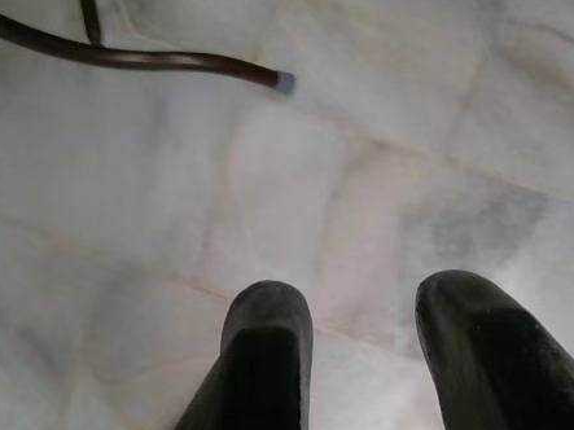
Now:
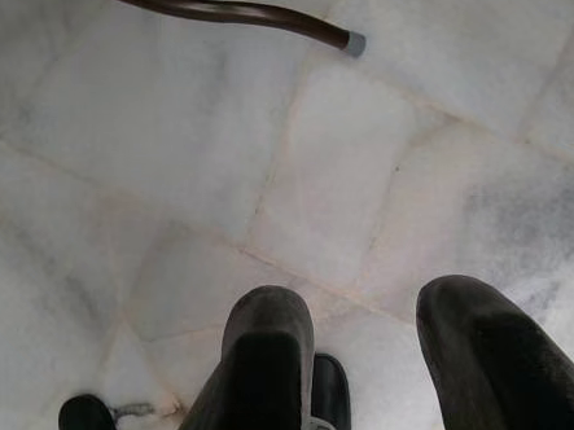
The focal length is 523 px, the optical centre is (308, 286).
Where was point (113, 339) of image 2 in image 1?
[72, 386]
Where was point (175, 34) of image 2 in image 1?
[112, 84]
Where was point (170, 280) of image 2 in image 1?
[125, 321]
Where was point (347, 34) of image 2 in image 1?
[277, 74]
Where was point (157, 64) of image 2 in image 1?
[96, 113]
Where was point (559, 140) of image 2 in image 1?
[480, 157]
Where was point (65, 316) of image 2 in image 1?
[21, 367]
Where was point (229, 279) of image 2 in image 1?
[184, 314]
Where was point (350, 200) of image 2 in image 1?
[294, 228]
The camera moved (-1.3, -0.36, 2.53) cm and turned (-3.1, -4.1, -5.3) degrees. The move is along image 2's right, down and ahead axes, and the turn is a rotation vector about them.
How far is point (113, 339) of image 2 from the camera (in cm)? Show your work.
Match in image 1: (72, 386)
Lens distortion: small
Corrected for the turn = (72, 386) rotated by (3.1, 4.1, 5.3) degrees = (111, 335)
Parallax in y = 335 - 339 = -4 px, too small to triangulate
Depth by eye ≈ 67.5 cm
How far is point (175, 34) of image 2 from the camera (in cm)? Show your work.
Match in image 1: (112, 84)
Lens distortion: small
Corrected for the turn = (112, 84) rotated by (3.1, 4.1, 5.3) degrees = (170, 40)
Parallax in y = 40 - 34 = 6 px, too small to triangulate
Depth by eye ≈ 67.4 cm
